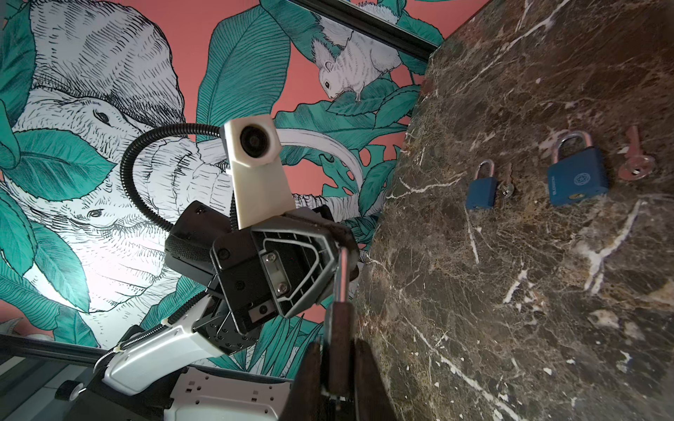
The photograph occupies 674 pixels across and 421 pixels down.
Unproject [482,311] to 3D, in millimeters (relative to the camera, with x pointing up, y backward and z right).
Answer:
(-99, -271, 170)

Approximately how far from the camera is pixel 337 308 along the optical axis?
0.090 metres

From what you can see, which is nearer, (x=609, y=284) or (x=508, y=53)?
(x=609, y=284)

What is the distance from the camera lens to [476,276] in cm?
29.1

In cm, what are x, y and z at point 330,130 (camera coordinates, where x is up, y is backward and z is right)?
(22.5, -64.6, -1.1)

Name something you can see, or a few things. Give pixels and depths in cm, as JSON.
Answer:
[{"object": "silver shaft", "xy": [343, 272], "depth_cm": 10.0}, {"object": "lock", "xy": [339, 328], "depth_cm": 8.6}, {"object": "small", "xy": [481, 190], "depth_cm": 30.1}]

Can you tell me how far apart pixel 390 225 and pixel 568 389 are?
402 millimetres

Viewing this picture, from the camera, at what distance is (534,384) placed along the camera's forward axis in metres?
0.203

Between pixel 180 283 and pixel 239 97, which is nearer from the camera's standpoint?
pixel 239 97

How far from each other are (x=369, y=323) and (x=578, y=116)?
18.52 inches

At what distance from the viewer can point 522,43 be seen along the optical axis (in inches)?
12.35

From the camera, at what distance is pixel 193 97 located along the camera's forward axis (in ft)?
1.914

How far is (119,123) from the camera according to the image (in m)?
0.571

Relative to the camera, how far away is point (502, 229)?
0.271m

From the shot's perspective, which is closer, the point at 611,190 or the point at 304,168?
the point at 611,190

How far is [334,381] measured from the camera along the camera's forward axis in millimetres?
78

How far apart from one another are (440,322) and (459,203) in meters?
0.163

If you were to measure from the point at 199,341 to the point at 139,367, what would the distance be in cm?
10.7
